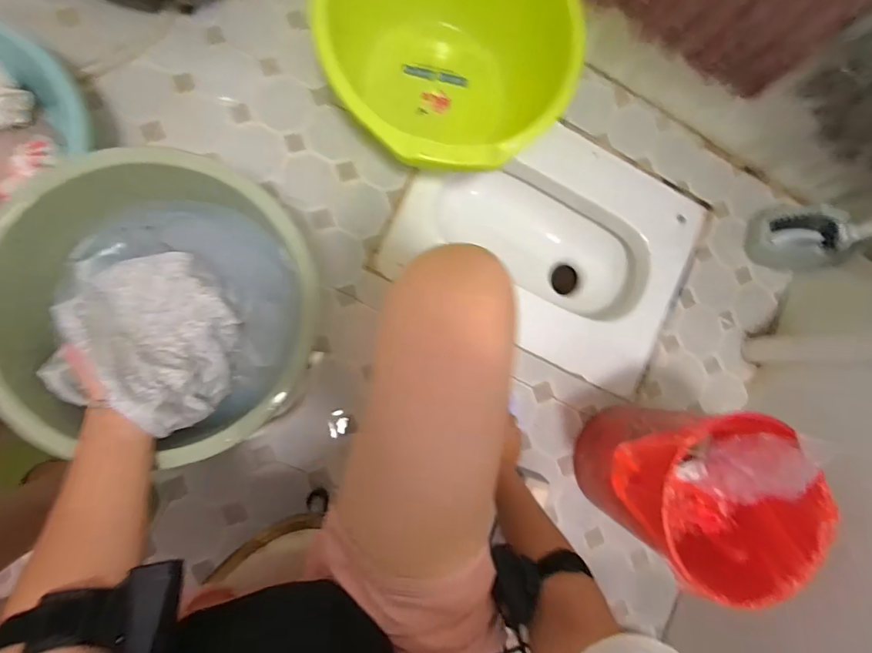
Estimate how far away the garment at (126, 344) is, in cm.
45.8
